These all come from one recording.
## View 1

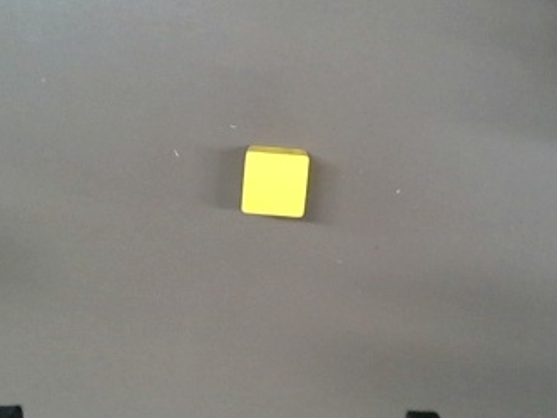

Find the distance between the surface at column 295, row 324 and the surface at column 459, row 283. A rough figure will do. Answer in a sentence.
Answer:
They're about 15 cm apart.
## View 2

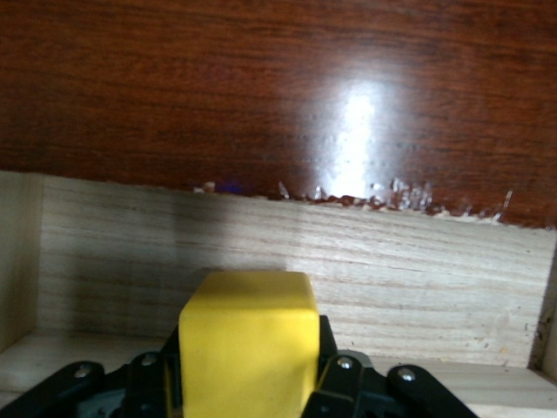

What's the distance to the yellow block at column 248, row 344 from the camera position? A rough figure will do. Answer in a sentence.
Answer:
The yellow block at column 248, row 344 sits about 12 cm away.
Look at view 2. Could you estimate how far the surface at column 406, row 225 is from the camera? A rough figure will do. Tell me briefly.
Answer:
Maybe 20 cm.
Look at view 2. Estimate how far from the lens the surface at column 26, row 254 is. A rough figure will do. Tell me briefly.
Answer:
Looks like 17 cm.
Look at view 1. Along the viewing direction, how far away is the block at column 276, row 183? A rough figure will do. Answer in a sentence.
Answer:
Its depth is about 51 cm.
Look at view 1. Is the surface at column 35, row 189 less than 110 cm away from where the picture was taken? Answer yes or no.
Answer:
Yes
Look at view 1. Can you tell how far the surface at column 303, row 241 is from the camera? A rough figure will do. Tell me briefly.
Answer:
Close to 57 cm.
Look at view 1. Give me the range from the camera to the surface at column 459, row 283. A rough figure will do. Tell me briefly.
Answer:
Estimated at 57 cm.
